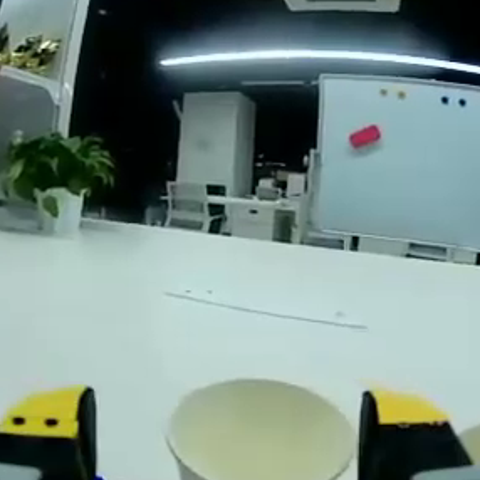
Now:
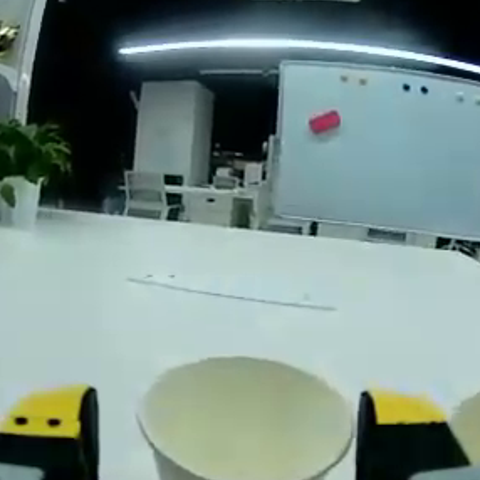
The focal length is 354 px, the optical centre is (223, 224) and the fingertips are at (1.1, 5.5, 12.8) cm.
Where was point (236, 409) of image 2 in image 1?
[253, 428]
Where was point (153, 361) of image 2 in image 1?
[186, 378]
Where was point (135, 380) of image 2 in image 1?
[169, 394]
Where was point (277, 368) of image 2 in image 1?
[297, 391]
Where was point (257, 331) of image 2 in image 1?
[289, 349]
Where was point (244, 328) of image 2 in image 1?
[276, 346]
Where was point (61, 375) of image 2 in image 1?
[81, 378]
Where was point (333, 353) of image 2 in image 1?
[361, 373]
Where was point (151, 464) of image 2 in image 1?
[176, 474]
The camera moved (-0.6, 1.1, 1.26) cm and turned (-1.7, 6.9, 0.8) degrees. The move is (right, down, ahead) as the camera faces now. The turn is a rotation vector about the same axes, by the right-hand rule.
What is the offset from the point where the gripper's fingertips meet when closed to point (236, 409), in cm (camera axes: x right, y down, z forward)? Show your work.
Same point in image 1: (253, 428)
Lens distortion: too large to triangulate
Depth by eye ≈ 11.1 cm
Right of the camera ≈ 0.4 cm
Down from the camera ≈ 6.4 cm
Offset = (right, down, depth) - fingertips = (0.4, 6.4, 11.1) - (1.1, 5.5, 12.8) = (-0.7, 0.9, -1.7) cm
Would the fingertips close on that exact spot? yes
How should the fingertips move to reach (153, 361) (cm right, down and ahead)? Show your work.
Same point in image 1: (186, 378)
Lens distortion: too large to triangulate
Depth by eye ≈ 28.3 cm
Right of the camera ≈ -6.0 cm
Down from the camera ≈ 11.8 cm
Offset = (right, down, depth) - fingertips = (-6.0, 11.8, 28.3) - (1.1, 5.5, 12.8) = (-7.1, 6.3, 15.5) cm
Would the fingertips close on that exact spot? no
